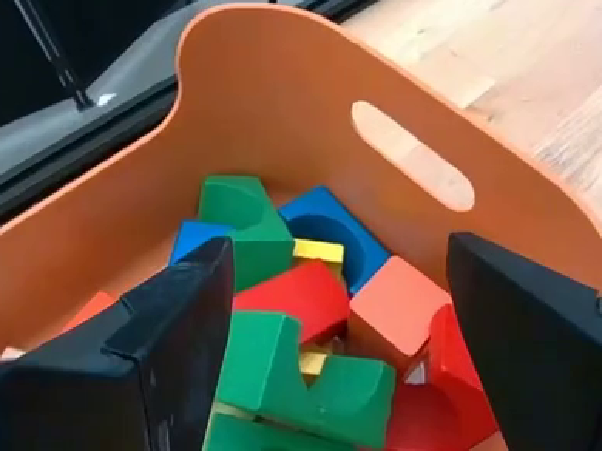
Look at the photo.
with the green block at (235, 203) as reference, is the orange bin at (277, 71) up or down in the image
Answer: up
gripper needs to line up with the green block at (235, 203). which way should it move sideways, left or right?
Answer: left
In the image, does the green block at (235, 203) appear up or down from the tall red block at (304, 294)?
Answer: up
